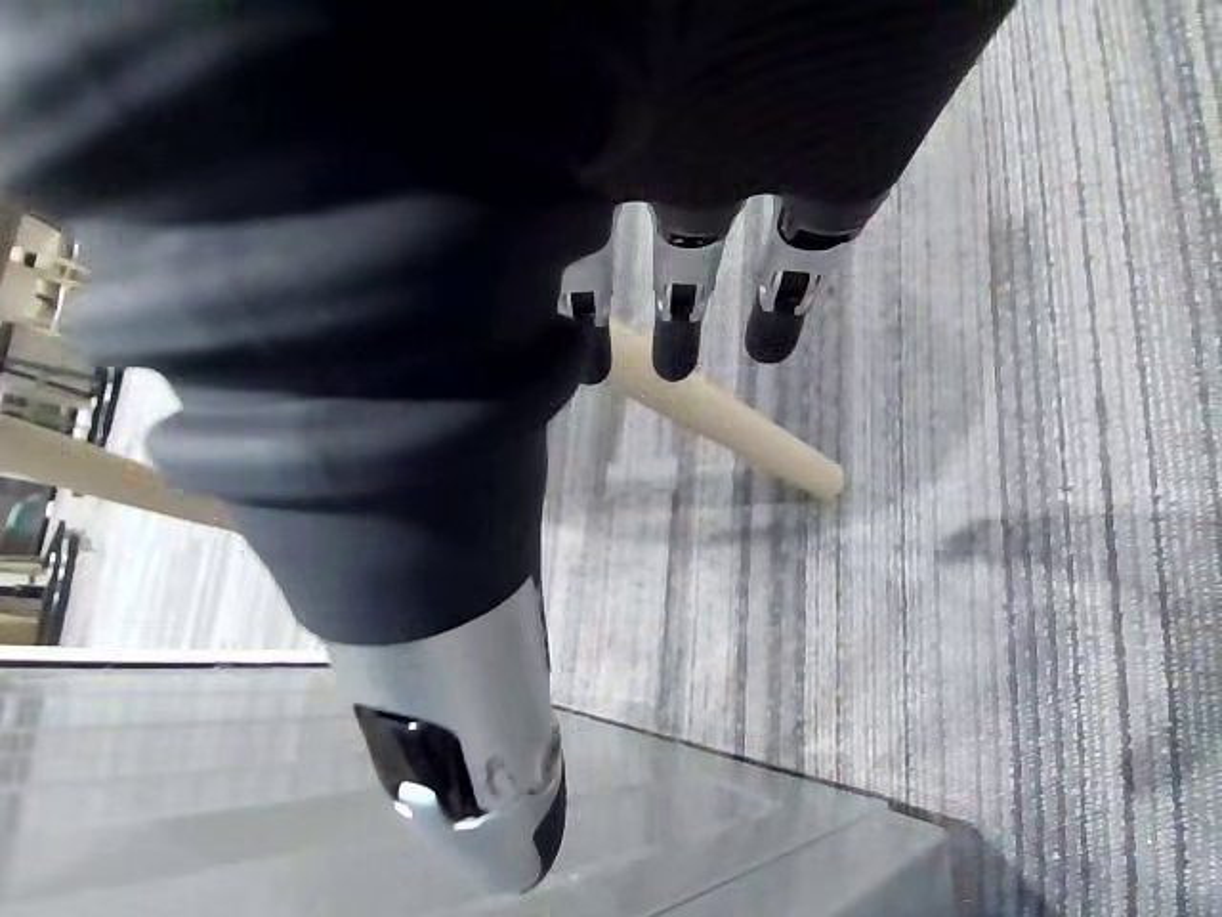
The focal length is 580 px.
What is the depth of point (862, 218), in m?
0.111
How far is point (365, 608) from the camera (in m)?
0.051
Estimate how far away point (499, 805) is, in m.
0.063
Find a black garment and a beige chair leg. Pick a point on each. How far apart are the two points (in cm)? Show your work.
Black garment: pixel (329, 205), depth ≈ 3.9 cm
Beige chair leg: pixel (694, 402), depth ≈ 27.1 cm
Offset in the image plane ≈ 6.7 cm
Depth offset = 27.1 - 3.9 = 23.2 cm
Distance = sqrt(offset in the image plane^2 + depth offset^2) = sqrt(6.7^2 + 23.2^2) = 24.1 cm
